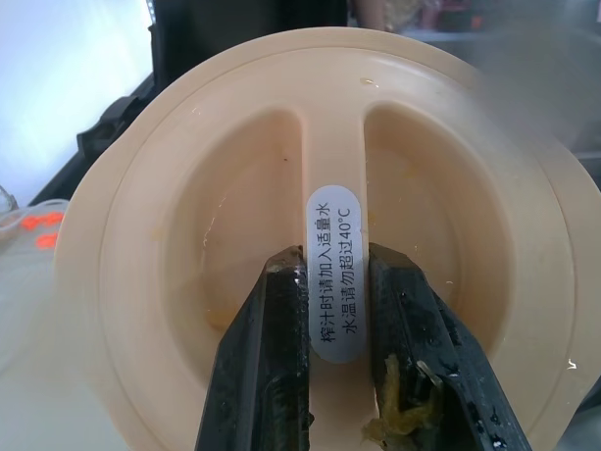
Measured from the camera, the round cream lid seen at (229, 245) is 12 centimeters away.
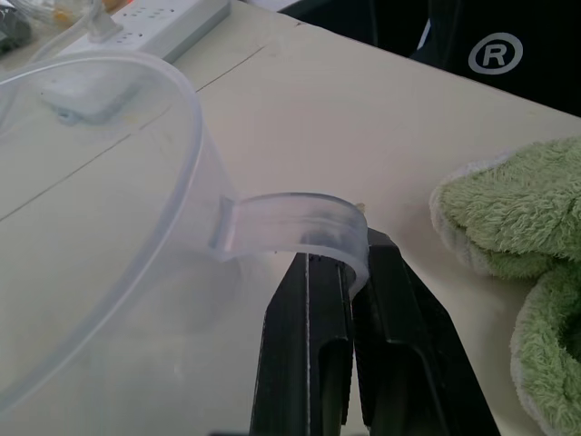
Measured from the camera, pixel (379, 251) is 8 centimeters away.
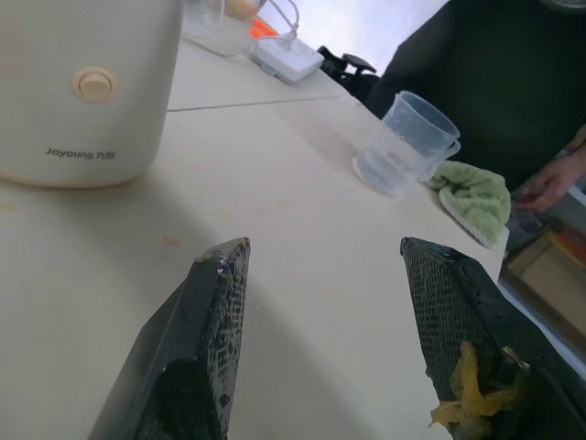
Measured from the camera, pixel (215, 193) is 30 centimeters away.
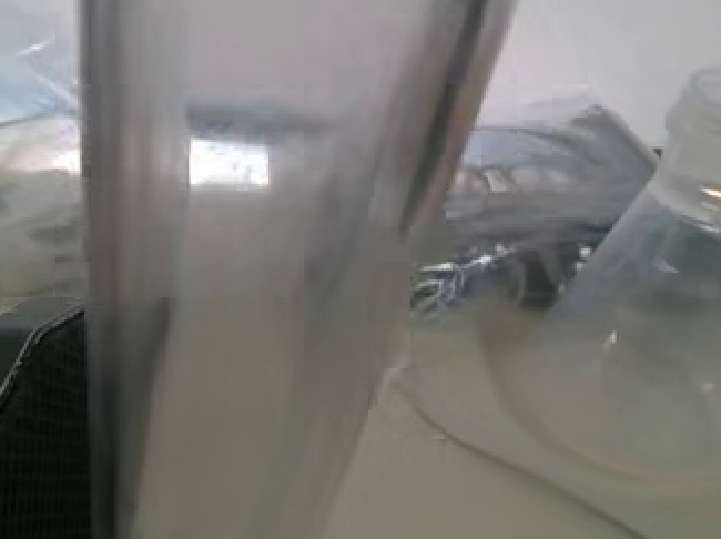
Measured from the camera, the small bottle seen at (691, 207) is 35 centimeters away.
